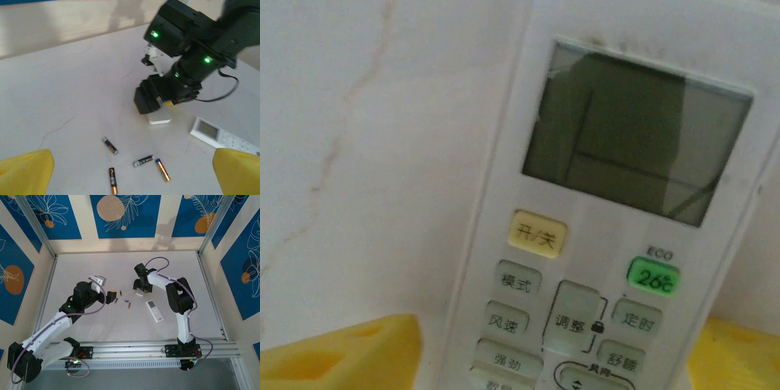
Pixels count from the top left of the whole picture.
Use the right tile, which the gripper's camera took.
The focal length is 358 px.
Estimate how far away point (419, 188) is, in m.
0.09
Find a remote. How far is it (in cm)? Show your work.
Position in the image: (623, 215)
Opposite edges: (484, 184), (733, 249)
Span in pixels = sqrt((733 - 484)^2 + (249 - 184)^2) = 257 px
Actual span ≈ 5.6 cm
Distance from the camera = focal length * actual span / span in pixels = 358 * 5.6 / 257 = 7.8 cm
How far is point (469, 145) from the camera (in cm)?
9.0
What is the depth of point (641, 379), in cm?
8.4
